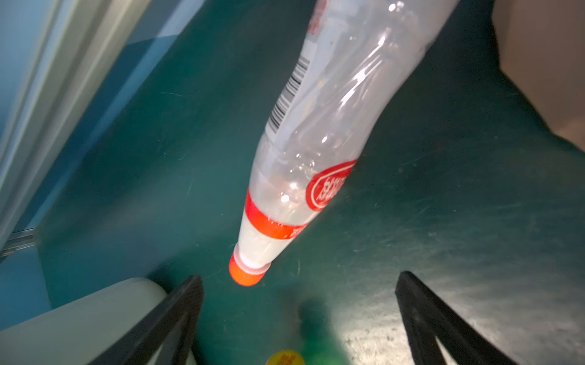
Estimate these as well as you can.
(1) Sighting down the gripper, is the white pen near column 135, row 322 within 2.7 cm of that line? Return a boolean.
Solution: I'd need a view that shows the white pen, and this one doesn't.
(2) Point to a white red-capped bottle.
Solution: column 316, row 142
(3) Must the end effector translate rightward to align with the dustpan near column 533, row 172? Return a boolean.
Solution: I can't spot any dustpan.
